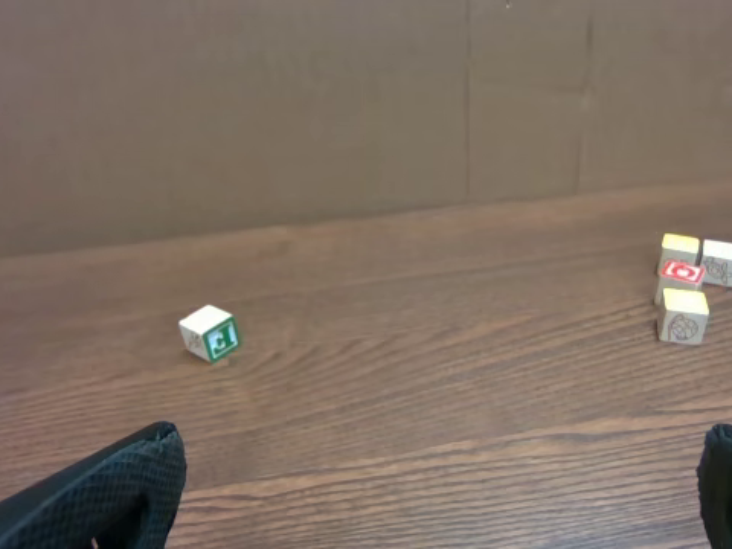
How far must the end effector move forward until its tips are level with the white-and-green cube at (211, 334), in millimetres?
Something like 242 millimetres.
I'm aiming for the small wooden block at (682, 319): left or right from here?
Right, that's it.
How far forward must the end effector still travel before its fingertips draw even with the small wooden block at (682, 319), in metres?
0.243 metres or so.
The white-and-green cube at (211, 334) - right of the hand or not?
no
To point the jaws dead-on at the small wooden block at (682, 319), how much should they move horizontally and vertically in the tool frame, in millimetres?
To line the gripper up with the small wooden block at (682, 319) in its own frame, it should move 183 millimetres to the right and 117 millimetres down.
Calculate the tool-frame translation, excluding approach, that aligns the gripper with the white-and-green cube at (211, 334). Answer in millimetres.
The gripper should go 168 millimetres to the left and 131 millimetres down.
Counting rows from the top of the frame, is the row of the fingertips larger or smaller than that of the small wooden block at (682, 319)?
The row number is larger for the fingertips.
